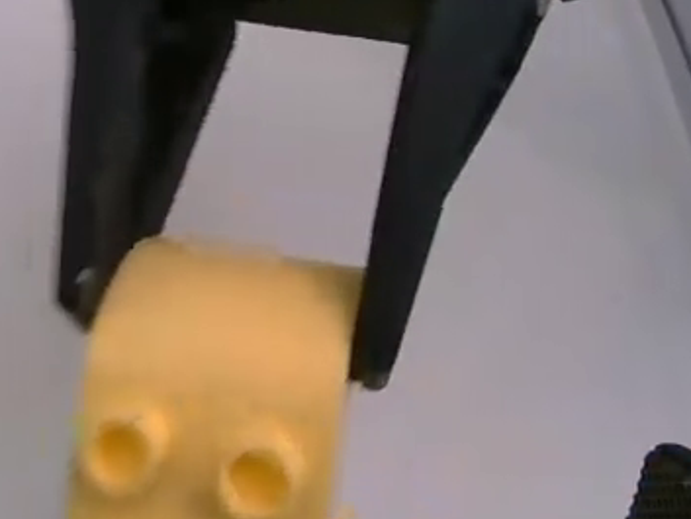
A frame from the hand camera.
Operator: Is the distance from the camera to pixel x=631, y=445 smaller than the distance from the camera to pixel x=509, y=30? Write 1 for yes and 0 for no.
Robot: 0
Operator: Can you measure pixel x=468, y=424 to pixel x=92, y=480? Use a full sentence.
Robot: In the real scene, pixel x=468, y=424 and pixel x=92, y=480 are separated by 9.1 in, point to point.
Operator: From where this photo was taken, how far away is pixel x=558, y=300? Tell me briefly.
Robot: Along the camera's viewing axis, pixel x=558, y=300 is 14.0 in out.
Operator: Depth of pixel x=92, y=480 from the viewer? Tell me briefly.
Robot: The picture puts pixel x=92, y=480 at a depth of 3.2 in.
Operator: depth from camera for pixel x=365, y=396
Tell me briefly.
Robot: Pixel x=365, y=396 sits 11.3 in from the camera.
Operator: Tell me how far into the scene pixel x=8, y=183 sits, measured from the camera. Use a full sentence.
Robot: In this image, the depth of pixel x=8, y=183 is roughly 11.0 in.
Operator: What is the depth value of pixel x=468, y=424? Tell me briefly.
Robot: The camera is separated from pixel x=468, y=424 by 11.7 in.
